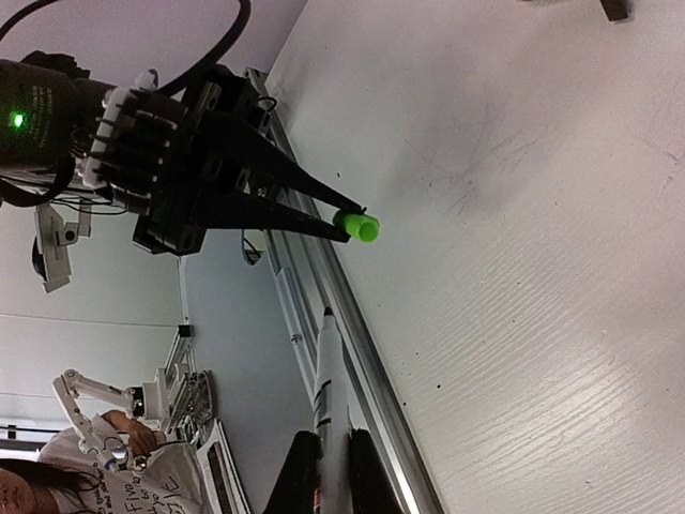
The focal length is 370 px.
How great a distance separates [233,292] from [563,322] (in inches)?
18.76

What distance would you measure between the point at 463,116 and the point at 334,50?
0.24 metres

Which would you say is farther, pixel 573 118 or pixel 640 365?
pixel 573 118

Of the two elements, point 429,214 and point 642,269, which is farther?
point 429,214

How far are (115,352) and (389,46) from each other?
191.6cm

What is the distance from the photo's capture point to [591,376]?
15.5 centimetres

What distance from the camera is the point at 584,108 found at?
16.6 cm

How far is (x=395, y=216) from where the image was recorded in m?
0.29

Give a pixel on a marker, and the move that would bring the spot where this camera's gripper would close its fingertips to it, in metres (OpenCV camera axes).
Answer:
(328,364), offset (-0.004, -0.018, 0.017)

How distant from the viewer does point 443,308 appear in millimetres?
245

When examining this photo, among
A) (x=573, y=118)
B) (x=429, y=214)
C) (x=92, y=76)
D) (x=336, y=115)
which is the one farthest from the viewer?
(x=92, y=76)

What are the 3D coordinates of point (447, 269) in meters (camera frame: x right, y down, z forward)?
(0.077, 0.008, 0.245)

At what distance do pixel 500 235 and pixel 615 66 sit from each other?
127 mm

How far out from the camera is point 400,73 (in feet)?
0.98

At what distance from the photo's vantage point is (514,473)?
0.18 metres

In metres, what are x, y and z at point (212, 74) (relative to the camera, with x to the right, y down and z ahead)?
(-0.061, -0.091, 0.161)

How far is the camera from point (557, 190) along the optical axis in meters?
0.18

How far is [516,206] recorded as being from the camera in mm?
204
